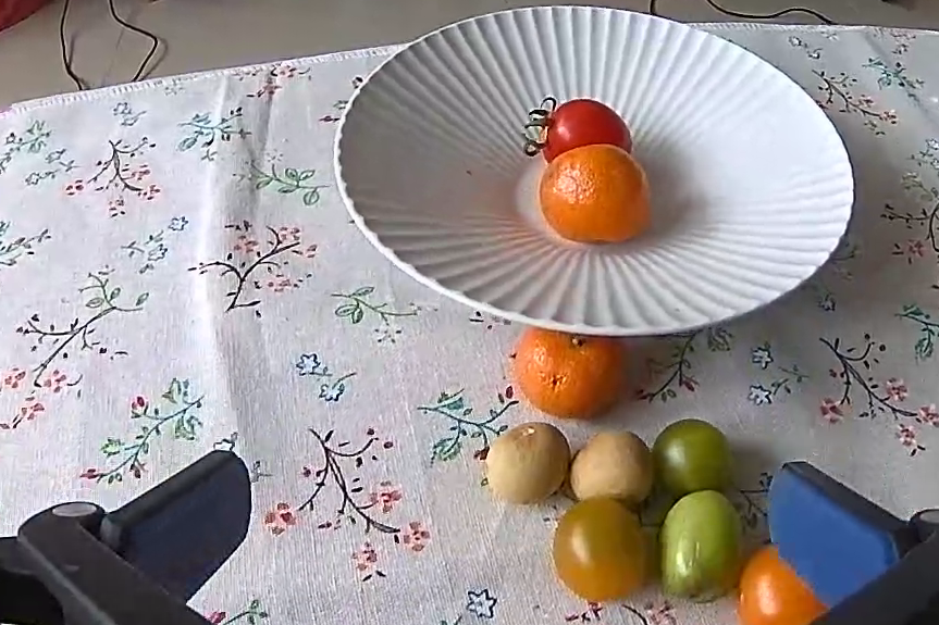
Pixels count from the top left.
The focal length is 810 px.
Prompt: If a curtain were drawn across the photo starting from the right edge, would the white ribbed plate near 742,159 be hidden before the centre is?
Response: Yes

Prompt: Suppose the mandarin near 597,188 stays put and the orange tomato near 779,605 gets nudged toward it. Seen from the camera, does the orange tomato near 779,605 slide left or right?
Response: Left

